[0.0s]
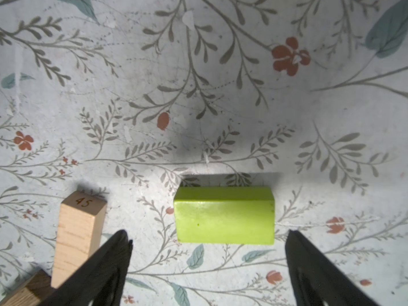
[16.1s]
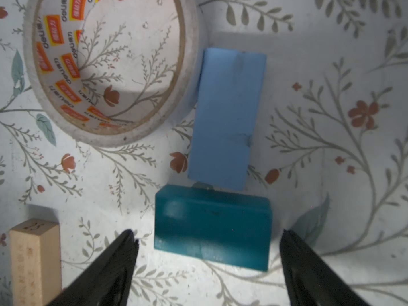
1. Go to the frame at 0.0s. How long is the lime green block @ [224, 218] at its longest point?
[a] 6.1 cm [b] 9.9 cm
[a]
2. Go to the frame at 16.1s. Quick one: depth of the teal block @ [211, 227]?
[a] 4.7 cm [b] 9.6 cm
[b]
